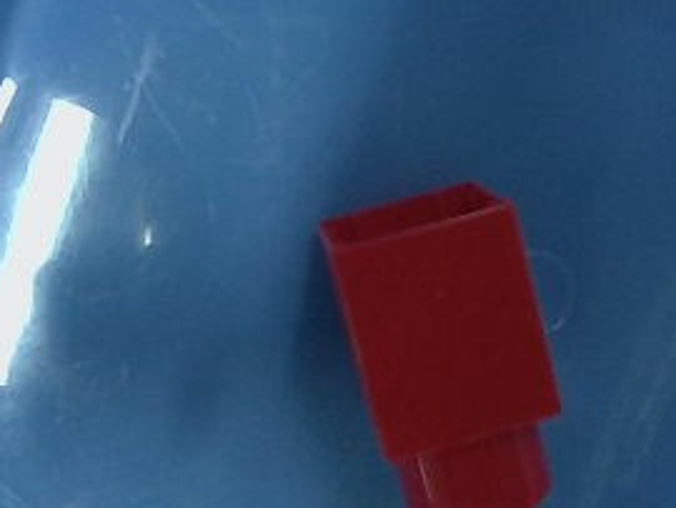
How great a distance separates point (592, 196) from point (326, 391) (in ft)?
0.206

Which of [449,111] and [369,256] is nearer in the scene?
[369,256]

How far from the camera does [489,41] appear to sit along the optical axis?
0.214 m

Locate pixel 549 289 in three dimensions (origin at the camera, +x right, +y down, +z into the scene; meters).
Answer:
(0.040, 0.007, 0.223)

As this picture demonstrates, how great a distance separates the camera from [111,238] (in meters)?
0.212

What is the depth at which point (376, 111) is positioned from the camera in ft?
0.703

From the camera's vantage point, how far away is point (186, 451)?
0.724 feet

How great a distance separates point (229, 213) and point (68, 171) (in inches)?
1.18

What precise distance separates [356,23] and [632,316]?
0.078 meters

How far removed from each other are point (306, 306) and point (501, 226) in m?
0.048

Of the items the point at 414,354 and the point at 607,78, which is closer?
the point at 414,354

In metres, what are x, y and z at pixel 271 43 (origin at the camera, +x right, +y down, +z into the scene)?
(-0.012, -0.038, 0.210)

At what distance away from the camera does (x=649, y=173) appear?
0.222 metres

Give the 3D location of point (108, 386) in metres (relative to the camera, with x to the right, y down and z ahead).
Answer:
(-0.043, 0.025, 0.217)

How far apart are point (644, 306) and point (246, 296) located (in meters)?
0.077

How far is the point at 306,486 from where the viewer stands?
0.737 feet

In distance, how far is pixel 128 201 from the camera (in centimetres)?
21.1

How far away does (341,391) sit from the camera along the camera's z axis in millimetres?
222

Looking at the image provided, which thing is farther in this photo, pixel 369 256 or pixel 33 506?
pixel 33 506

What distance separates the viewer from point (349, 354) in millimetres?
221

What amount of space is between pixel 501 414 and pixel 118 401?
0.072m
